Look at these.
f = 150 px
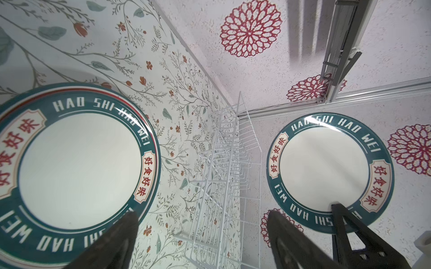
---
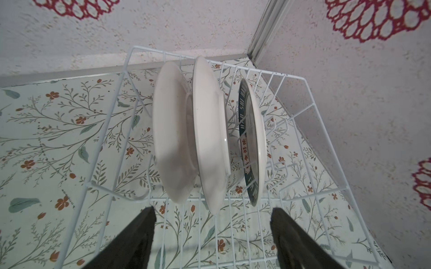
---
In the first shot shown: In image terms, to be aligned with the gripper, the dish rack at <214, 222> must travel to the left.
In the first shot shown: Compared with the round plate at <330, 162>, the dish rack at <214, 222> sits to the left in the photo.
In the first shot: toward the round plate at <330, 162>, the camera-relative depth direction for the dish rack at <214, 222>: closer
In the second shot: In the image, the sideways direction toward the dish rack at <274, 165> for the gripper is right.
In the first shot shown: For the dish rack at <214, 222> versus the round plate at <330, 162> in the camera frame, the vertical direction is down.
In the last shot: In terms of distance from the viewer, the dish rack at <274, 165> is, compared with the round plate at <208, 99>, farther.
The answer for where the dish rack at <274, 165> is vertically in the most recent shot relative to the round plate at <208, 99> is down.
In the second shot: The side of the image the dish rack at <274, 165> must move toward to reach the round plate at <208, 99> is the left.
